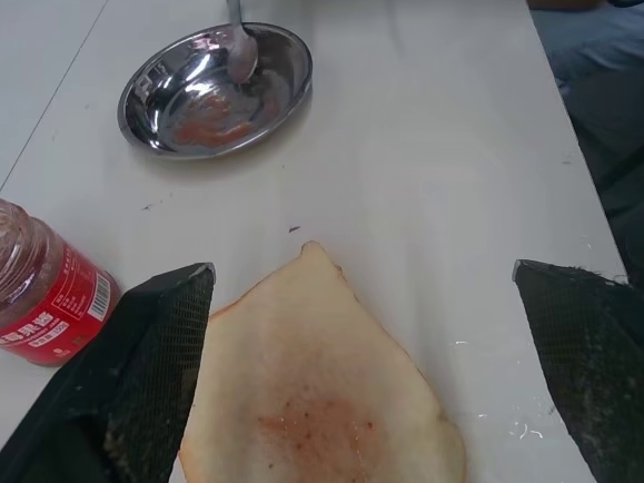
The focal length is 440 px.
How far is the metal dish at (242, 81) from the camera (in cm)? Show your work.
True size ≈ 13.6 cm
Edge pixels: (121, 130), (310, 54)
Size in pixels = sqrt((310 - 121)^2 + (130 - 54)^2) = 204 px
Distance = focal length * true size / size in pixels = 440 * 13.6 / 204 = 29.3 cm
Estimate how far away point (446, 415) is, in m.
0.182
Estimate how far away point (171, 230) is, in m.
0.265
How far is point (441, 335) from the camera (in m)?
0.202
